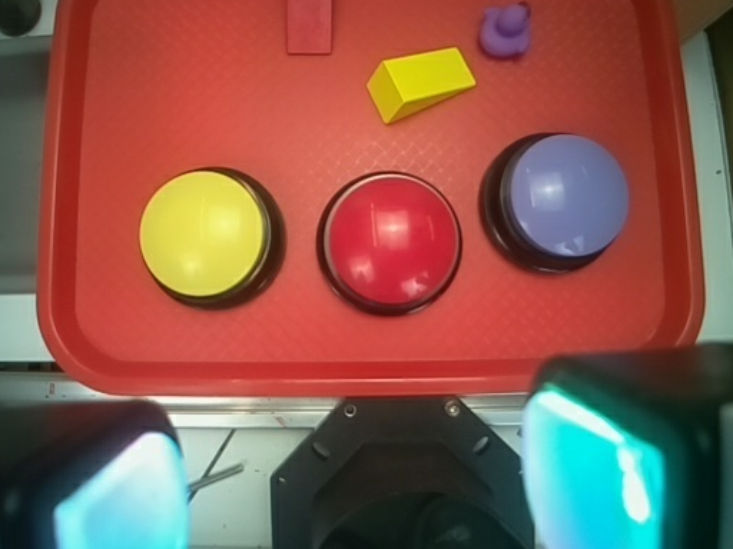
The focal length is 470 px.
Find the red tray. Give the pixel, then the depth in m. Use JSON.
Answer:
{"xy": [352, 375], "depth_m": 0.278}

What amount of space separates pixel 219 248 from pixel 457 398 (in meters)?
0.161

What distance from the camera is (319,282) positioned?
291 millimetres

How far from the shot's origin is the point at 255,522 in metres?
0.283

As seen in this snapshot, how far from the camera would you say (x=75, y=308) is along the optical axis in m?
0.285

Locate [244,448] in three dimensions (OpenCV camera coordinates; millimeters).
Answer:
(-74, 106, 285)

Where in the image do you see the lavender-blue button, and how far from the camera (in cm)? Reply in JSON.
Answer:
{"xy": [559, 199], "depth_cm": 26.4}

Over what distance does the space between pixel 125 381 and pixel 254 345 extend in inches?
3.07

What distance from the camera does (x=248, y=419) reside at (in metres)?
0.285

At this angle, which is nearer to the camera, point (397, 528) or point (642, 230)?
point (397, 528)

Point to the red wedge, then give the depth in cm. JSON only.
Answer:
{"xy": [311, 3], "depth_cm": 29.4}

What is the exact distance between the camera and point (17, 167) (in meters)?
0.292

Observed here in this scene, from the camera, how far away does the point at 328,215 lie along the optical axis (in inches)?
10.63

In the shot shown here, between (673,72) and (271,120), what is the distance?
0.265 meters

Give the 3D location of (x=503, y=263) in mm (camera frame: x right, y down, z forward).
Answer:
(85, -7, 296)

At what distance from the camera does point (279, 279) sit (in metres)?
0.290

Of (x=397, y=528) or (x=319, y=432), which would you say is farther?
(x=319, y=432)

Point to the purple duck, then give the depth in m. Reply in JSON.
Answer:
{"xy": [504, 30], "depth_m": 0.282}

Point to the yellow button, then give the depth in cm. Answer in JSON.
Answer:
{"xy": [208, 236], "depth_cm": 25.5}

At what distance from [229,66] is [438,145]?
0.144 meters

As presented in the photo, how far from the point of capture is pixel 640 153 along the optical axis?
304 mm

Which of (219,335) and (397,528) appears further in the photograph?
(219,335)

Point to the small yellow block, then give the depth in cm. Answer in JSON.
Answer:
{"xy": [423, 82], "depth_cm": 28.1}
